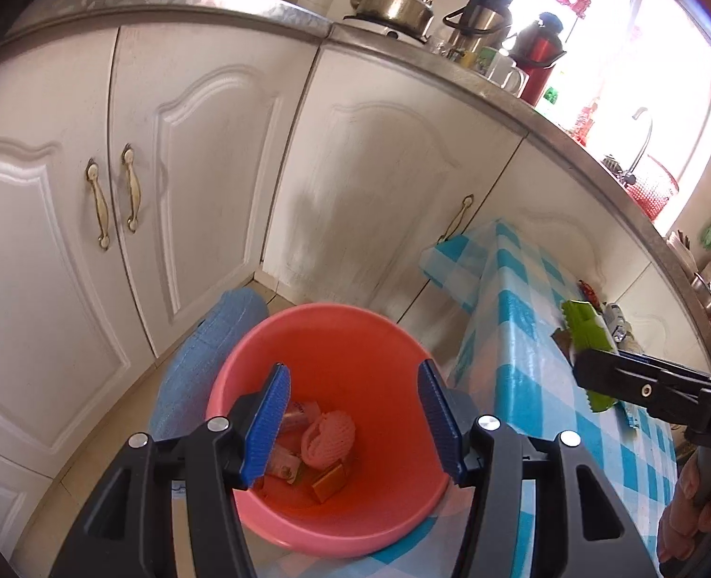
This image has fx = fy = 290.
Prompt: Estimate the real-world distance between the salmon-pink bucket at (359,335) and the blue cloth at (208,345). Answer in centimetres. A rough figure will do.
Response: 16

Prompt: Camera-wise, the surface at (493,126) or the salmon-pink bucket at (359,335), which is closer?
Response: salmon-pink bucket at (359,335)

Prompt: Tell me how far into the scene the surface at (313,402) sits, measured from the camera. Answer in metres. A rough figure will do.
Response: 0.39

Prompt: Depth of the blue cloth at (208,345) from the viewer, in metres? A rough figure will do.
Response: 0.24

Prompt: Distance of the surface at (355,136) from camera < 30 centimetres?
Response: nope

